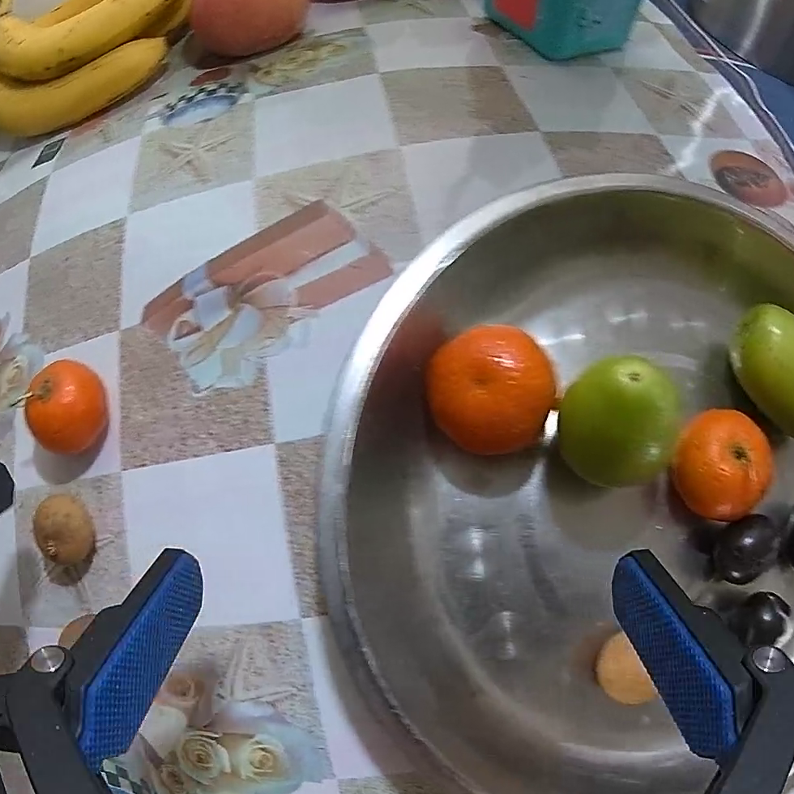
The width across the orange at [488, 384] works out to four centimetres.
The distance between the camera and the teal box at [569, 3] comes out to seventeen centimetres.
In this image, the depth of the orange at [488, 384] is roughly fourteen centimetres.
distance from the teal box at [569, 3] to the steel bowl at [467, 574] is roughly twenty-six centimetres
